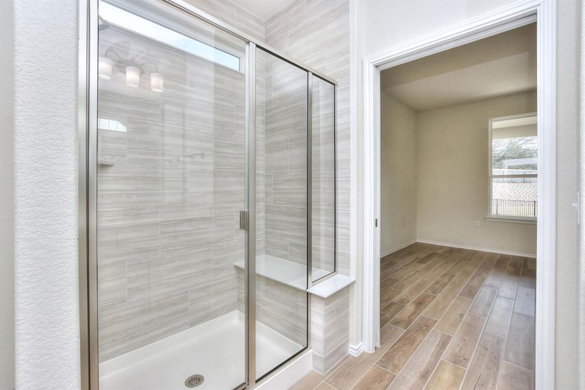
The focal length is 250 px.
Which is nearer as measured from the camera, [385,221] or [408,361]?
[408,361]

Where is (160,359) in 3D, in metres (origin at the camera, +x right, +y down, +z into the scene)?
(-0.88, 1.10, 1.68)

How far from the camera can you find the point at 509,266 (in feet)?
12.6

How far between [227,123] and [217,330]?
1.47 meters

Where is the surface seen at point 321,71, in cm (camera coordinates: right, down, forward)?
(24, -101, 206)

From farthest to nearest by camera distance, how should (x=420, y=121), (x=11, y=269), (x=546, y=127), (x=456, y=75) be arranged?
(x=420, y=121) > (x=456, y=75) > (x=546, y=127) > (x=11, y=269)

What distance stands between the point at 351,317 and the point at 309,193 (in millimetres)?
987

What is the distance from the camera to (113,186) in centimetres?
148

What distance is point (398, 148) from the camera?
479 cm

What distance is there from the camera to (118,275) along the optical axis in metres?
1.52

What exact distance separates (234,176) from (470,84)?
167 inches

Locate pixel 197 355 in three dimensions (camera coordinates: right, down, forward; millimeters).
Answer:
(-647, 1101, 1731)

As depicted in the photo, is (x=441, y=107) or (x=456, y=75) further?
(x=441, y=107)

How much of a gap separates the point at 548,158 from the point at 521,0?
2.72 ft

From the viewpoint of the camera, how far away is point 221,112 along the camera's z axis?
1879mm

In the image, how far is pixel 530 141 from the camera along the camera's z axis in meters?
4.43

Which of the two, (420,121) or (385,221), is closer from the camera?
(385,221)

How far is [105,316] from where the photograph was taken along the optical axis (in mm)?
1358

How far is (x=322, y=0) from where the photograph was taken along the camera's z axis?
6.75 feet

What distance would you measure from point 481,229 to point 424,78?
3018 millimetres

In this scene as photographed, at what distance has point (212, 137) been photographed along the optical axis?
1.90m

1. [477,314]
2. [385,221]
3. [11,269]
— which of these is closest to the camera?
[11,269]

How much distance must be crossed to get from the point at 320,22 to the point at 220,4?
0.90 metres
